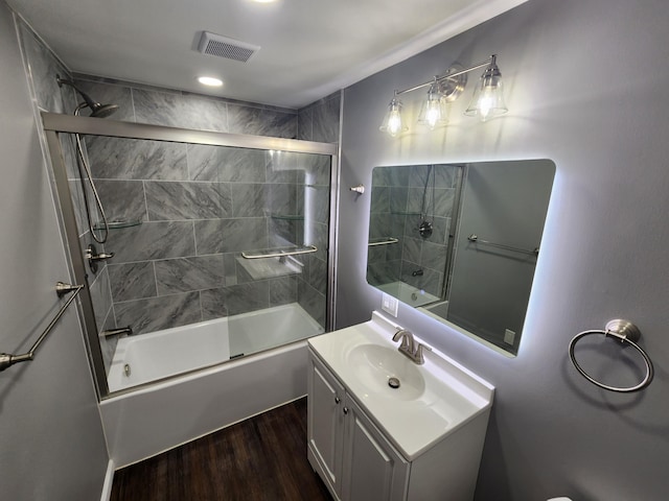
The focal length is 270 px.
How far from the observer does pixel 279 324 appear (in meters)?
2.46

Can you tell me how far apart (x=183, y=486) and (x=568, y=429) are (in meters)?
1.90

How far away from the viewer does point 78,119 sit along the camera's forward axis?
126 centimetres

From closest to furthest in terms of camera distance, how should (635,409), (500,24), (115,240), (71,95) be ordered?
1. (635,409)
2. (500,24)
3. (71,95)
4. (115,240)

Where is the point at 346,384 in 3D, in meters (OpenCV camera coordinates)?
(0.05, 0.60, 1.21)

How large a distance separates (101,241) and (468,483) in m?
2.57

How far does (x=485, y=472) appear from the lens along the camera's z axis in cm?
119

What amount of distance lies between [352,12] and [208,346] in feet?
8.69

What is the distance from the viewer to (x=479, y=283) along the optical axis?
1.24 m

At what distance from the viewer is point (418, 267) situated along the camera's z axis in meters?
1.56

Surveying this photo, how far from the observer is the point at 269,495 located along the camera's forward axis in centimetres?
150

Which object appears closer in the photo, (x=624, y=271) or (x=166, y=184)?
(x=624, y=271)

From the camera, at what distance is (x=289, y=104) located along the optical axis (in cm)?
246

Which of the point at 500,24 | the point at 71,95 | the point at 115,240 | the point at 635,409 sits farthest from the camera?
the point at 115,240

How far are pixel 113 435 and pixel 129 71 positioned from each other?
2234 mm

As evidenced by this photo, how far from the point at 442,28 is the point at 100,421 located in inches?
102

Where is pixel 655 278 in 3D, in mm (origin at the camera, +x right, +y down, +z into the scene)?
(858, 74, 726)

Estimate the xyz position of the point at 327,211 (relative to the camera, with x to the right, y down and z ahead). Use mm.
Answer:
(-54, -313, 2174)

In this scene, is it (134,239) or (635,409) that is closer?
(635,409)

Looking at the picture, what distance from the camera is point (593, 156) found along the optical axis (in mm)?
820

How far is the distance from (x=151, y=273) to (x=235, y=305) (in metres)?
0.78

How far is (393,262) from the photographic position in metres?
1.70

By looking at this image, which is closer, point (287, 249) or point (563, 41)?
point (563, 41)
